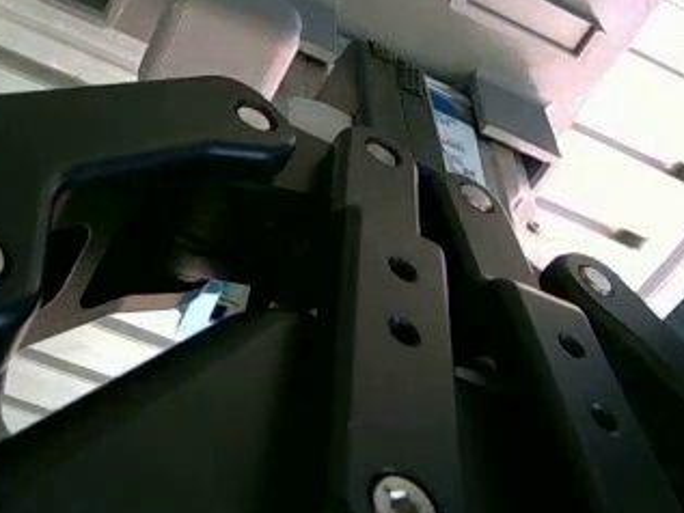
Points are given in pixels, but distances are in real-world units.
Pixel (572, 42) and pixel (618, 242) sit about 11.4 cm from each other.
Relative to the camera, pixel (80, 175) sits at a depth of 9.0 cm.
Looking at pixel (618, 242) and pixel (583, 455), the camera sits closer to pixel (583, 455).
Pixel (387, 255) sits 9.8 cm from the camera.
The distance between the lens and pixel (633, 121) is 35.4 cm.
